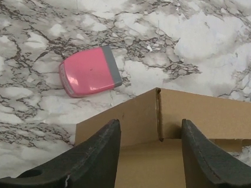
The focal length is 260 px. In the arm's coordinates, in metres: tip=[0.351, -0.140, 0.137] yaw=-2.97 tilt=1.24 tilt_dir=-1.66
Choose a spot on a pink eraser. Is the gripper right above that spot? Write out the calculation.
Pink eraser: at (88, 70)
Where the gripper would land: (150, 124)
Gap right in the picture ≈ -0.001 m
Gap up in the picture ≈ 0.063 m
Picture right, in the arm's axes = (cos(yaw), sin(yaw)) = (cos(-2.97), sin(-2.97)) = (-0.985, -0.171)
Picture up, in the arm's axes = (-sin(yaw), cos(yaw)) = (0.171, -0.985)
Move = gap right × picture right + gap up × picture up = -0.001 × (-0.985, -0.171) + 0.063 × (0.171, -0.985) = (0.012, -0.062) m
Goal = tip + move = (0.351, -0.140) + (0.012, -0.062) = (0.363, -0.202) m
Distance to move = √(0.012² + (-0.062)²) = 0.063 m
Lined up (within 0.02 m)? 0.063 ≥ 0.02, so no
